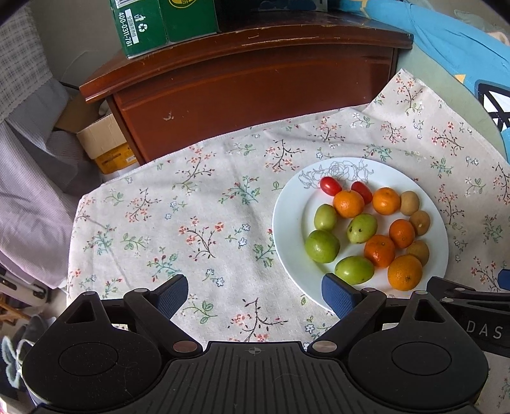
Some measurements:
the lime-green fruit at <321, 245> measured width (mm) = 32
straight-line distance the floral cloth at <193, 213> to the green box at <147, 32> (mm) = 231
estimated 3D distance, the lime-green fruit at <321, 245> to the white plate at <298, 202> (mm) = 69
